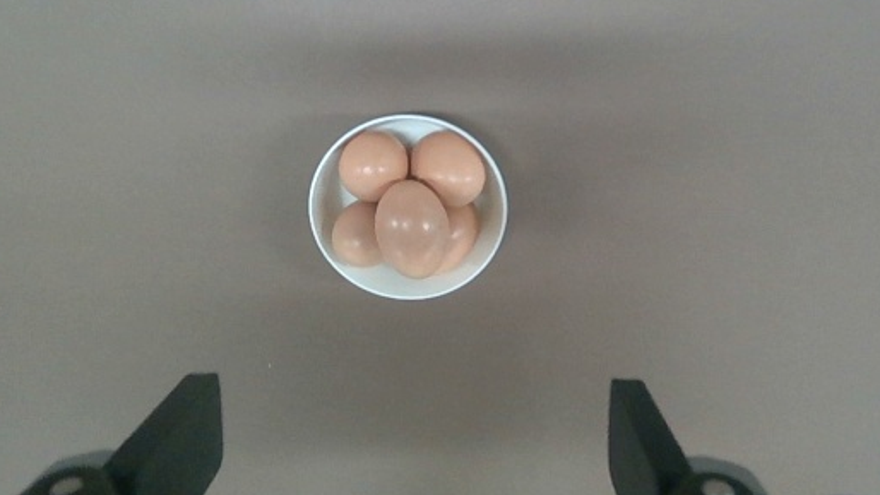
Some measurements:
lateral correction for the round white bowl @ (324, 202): Left
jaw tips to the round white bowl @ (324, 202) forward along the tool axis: 9.8 in
